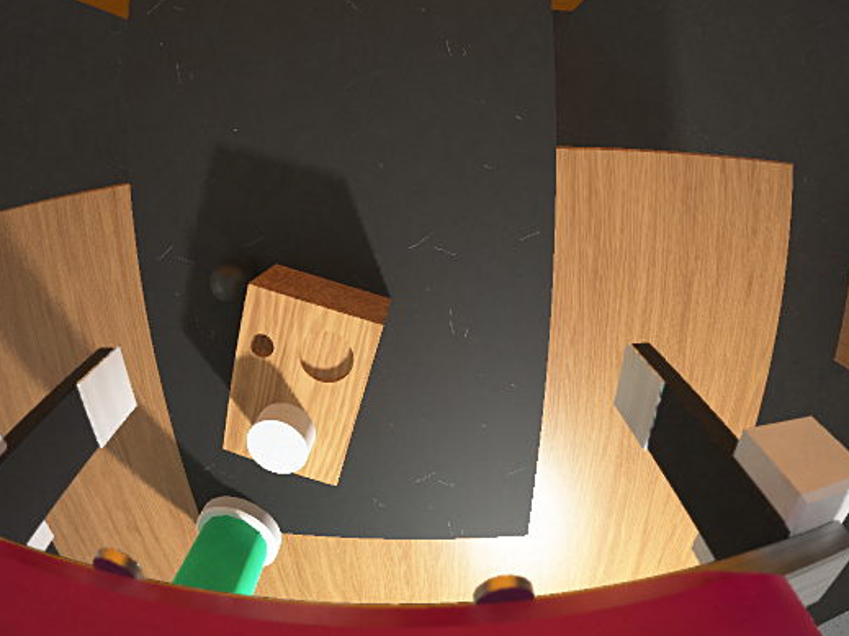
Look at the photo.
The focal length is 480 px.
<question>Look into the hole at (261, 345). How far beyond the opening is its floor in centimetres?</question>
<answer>1.2</answer>
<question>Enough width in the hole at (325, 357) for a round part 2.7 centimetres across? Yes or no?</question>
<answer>Yes</answer>
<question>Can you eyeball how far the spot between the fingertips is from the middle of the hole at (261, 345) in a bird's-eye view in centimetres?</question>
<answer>12.7</answer>
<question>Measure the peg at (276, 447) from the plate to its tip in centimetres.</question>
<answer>2.5</answer>
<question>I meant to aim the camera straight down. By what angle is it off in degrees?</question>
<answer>18</answer>
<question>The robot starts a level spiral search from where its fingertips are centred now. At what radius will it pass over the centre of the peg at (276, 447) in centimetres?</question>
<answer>16.8</answer>
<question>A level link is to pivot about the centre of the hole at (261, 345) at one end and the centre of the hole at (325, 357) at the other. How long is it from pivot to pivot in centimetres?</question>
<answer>4.6</answer>
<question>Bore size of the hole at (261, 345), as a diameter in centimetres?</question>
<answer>1.8</answer>
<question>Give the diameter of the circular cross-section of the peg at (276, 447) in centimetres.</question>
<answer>4.5</answer>
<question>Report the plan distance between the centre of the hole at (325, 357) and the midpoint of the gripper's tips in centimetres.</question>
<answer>10.0</answer>
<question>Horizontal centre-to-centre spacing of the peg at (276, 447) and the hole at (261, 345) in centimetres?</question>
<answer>6.7</answer>
